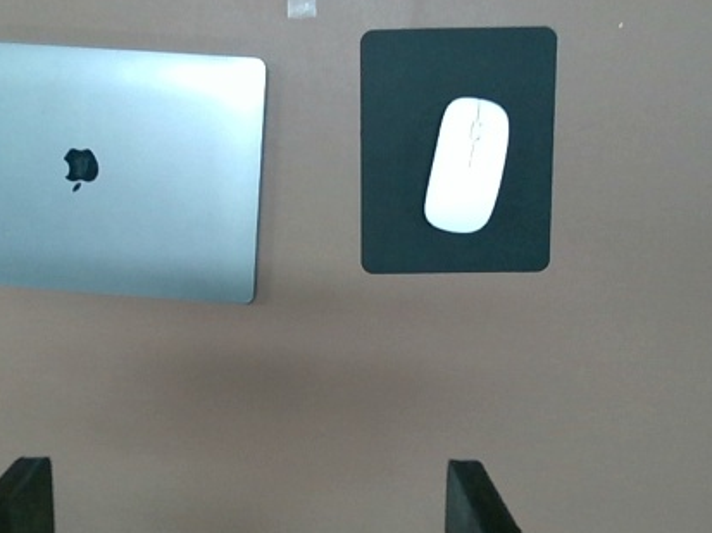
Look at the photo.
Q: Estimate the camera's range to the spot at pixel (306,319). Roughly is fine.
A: 60cm
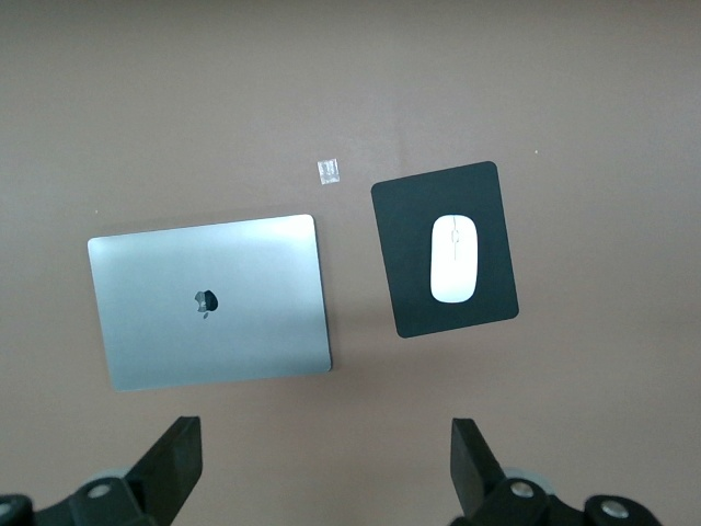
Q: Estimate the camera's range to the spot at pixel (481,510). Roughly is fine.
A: 10cm
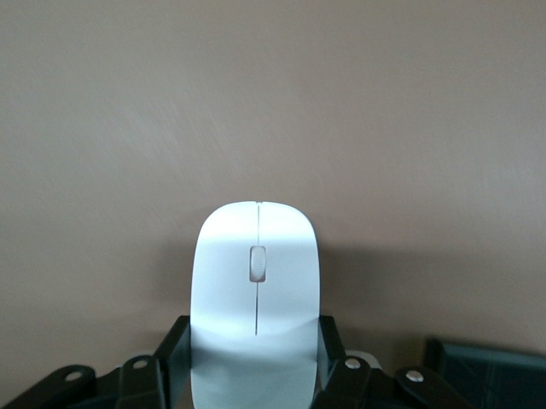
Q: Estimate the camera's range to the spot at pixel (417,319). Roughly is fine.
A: 19cm
